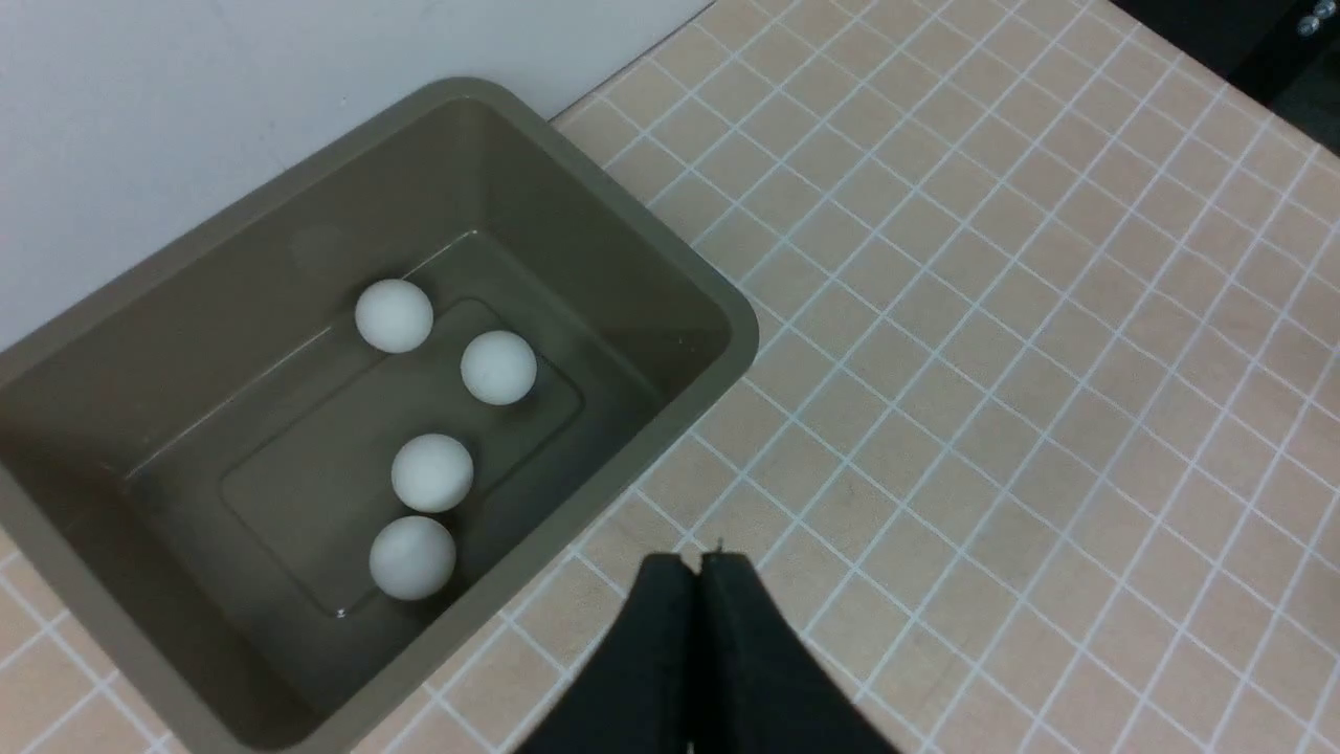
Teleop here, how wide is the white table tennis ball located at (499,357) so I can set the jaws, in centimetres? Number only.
3.8
